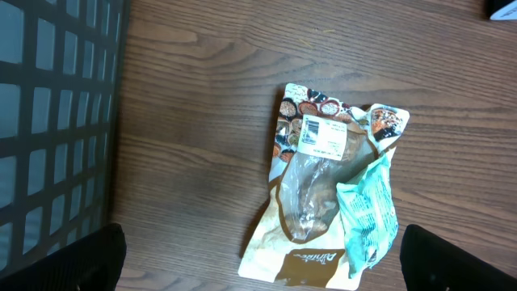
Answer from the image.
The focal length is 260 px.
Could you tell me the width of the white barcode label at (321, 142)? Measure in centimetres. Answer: That'd be about 4.9 centimetres.
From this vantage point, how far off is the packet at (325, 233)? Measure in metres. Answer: Maybe 0.293 metres.
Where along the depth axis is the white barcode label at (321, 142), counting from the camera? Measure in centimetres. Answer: It's roughly 27.5 centimetres from the lens.
